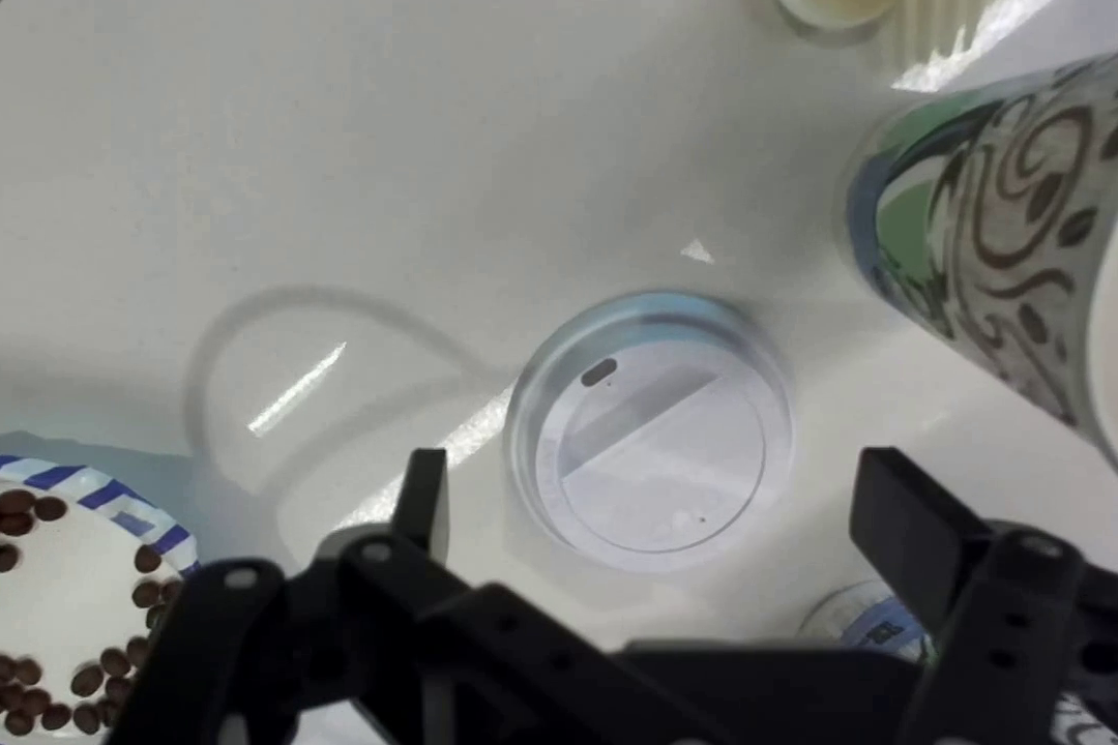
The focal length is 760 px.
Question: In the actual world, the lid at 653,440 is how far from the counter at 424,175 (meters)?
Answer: Just about 0.107 meters.

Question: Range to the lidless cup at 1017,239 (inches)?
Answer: The camera is 5.3 inches from the lidless cup at 1017,239.

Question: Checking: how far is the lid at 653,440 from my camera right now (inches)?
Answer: Close to 9.5 inches.

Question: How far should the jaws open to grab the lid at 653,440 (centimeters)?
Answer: My estimate is 9.3 centimeters.

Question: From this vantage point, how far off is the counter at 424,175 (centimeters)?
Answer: The camera is 21.2 centimeters from the counter at 424,175.

